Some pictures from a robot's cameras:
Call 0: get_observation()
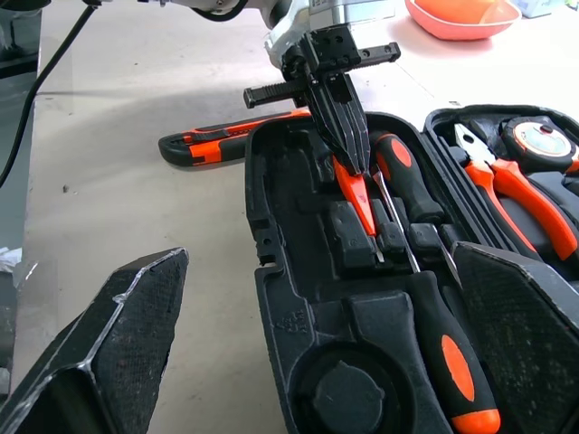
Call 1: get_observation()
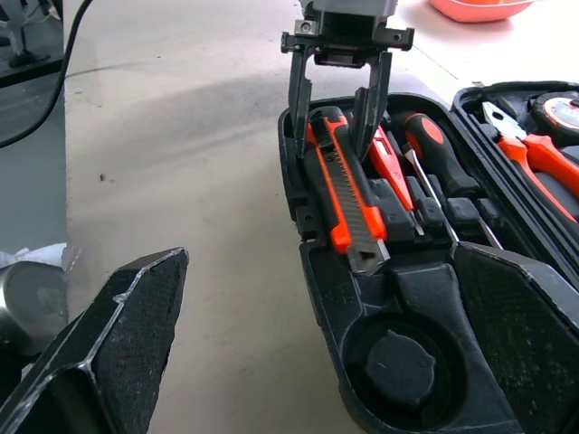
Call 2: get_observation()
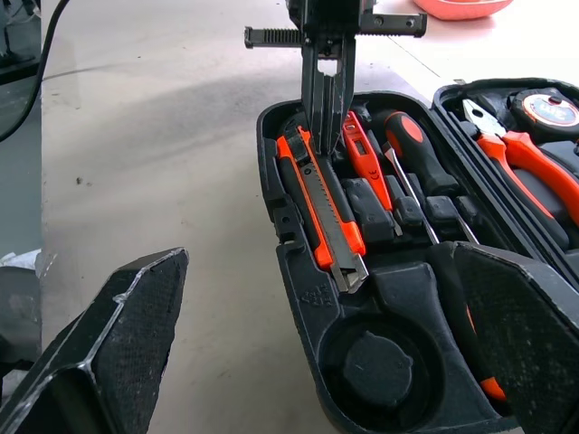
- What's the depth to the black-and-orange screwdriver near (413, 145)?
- about 0.249 meters
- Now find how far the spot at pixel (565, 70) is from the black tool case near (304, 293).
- about 0.362 meters
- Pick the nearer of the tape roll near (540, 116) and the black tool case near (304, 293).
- the black tool case
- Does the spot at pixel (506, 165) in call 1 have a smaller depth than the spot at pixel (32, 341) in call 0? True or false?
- false
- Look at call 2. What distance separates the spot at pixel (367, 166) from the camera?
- about 0.241 meters
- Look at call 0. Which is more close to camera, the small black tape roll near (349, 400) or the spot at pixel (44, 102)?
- the small black tape roll near (349, 400)
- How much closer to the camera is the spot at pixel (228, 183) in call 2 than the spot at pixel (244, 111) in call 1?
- 0.056 meters
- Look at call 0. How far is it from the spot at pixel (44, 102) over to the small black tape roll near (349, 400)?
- about 0.359 meters
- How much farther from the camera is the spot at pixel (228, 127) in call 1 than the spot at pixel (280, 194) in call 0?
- 0.050 meters
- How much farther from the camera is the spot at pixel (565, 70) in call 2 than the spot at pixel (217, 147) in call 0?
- 0.065 meters
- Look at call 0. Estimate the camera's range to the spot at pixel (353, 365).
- about 0.172 meters
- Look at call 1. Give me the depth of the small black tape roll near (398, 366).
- about 0.162 meters
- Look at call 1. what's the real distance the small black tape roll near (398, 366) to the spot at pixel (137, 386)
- about 0.129 meters
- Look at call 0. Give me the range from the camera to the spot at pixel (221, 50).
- about 0.397 meters
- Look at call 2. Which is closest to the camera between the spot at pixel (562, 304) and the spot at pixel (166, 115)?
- the spot at pixel (562, 304)
